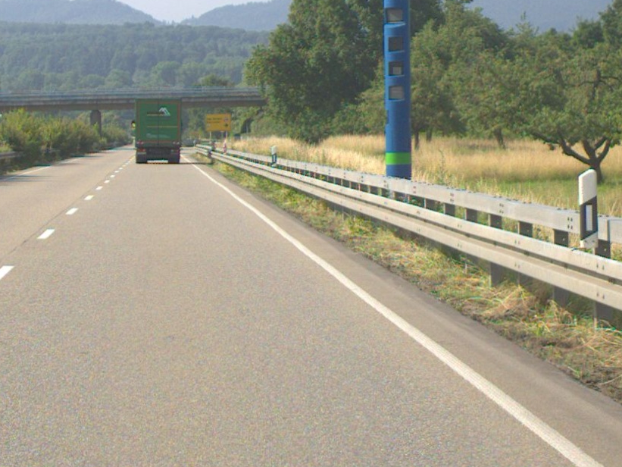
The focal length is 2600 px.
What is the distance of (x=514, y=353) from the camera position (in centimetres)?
1851

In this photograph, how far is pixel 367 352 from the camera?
725 inches

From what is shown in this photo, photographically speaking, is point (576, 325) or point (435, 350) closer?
point (435, 350)

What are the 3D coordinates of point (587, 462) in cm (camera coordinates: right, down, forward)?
(130, 107, 1236)

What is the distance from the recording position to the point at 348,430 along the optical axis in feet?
44.4

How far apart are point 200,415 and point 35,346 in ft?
15.2

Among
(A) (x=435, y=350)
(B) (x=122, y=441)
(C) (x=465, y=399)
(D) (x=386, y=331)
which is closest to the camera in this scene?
(B) (x=122, y=441)

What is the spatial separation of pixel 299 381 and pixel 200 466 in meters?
4.36

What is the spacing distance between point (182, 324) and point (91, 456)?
8.48 metres

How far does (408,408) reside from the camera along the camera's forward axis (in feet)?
48.4

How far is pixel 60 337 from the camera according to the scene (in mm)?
19389

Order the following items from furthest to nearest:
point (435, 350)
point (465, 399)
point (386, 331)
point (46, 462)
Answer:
point (386, 331), point (435, 350), point (465, 399), point (46, 462)

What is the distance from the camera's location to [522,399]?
15.2 metres

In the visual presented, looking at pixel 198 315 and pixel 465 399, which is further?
pixel 198 315

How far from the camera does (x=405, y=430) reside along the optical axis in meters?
13.5

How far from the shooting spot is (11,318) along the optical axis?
69.8ft

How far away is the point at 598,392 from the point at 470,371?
1.49 metres

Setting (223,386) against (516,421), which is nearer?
(516,421)

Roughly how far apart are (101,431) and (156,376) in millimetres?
3175

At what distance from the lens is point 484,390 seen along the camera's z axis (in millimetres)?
15792

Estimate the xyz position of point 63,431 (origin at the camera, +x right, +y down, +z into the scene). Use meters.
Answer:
(-1.27, 1.01, 13.27)

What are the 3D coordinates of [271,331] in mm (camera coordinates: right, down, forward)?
(-304, 750, 19974)

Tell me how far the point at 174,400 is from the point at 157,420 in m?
1.05
